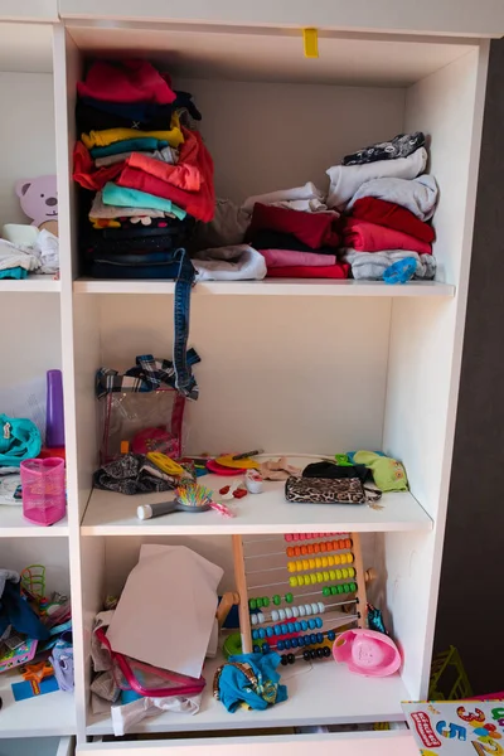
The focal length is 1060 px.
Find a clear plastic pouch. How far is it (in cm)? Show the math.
Location: (141, 422)
Opposite edges: (102, 429), (183, 416)
Size in the image = sqrt((183 - 102)^2 + (429 - 416)^2) = 82 px
Real size ≈ 20.9 cm
Distance = focal length * real size / size in the image = 1060 * 20.9 / 82 = 270.2 cm
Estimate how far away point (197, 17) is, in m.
2.165
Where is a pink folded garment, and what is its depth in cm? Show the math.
Location: (379, 238)
Opposite edges: (343, 231), (431, 248)
Size in the image = sqrt((431 - 343)^2 + (248 - 231)^2) = 90 px
Real size ≈ 21.1 cm
Distance = focal length * real size / size in the image = 1060 * 21.1 / 90 = 248.5 cm
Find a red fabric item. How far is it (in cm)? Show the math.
Location: (126, 83)
Opposite edges: (77, 82), (170, 87)
Size in the image = sqrt((170 - 77)^2 + (87 - 82)^2) = 93 px
Real size ≈ 20.6 cm
Distance = focal length * real size / size in the image = 1060 * 20.6 / 93 = 234.8 cm
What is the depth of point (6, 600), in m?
2.700
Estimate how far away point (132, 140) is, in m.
2.348
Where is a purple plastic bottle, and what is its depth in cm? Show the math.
Location: (54, 410)
Opposite edges: (54, 371), (54, 447)
Size in the image = 447 - 371 = 76 px
Real size ≈ 19.3 cm
Distance = focal length * real size / size in the image = 1060 * 19.3 / 76 = 269.2 cm
